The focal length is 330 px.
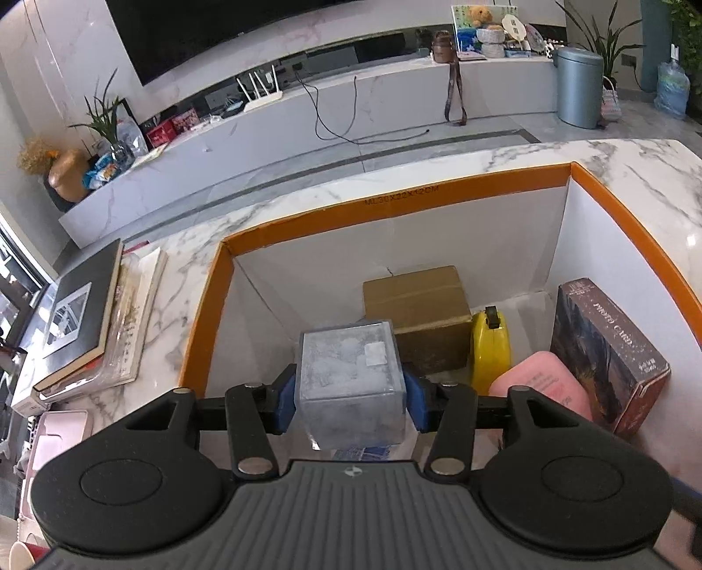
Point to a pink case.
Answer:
(542, 386)

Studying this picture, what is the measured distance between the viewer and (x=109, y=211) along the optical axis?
5.008 ft

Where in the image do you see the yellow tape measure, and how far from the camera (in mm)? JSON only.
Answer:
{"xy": [490, 347], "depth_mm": 154}

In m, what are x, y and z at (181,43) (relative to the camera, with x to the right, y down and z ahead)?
(-0.815, -1.197, 1.060)

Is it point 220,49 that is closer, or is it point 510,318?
point 510,318

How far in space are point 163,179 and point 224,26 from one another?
851 mm

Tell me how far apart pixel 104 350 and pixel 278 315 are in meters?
0.206

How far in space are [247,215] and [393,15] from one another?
148.2cm

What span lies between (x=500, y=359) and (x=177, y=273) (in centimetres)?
36.9

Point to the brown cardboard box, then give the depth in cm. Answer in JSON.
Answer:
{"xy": [417, 307], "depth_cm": 17.5}

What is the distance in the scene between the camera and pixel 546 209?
166 mm

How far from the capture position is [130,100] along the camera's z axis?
126.6 centimetres

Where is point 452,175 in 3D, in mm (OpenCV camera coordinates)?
(118, -140, 359)

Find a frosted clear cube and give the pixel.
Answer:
(349, 373)

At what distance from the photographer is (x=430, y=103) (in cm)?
129.9

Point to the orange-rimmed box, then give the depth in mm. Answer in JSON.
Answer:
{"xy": [395, 197], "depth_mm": 161}

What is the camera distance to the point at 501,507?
0.151ft

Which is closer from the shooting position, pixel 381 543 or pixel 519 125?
pixel 381 543

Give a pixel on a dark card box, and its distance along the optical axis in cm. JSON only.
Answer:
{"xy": [606, 351], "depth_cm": 12.0}

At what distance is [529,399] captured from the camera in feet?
0.271

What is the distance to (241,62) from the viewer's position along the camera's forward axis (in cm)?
126.8

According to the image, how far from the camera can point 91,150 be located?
1.403m
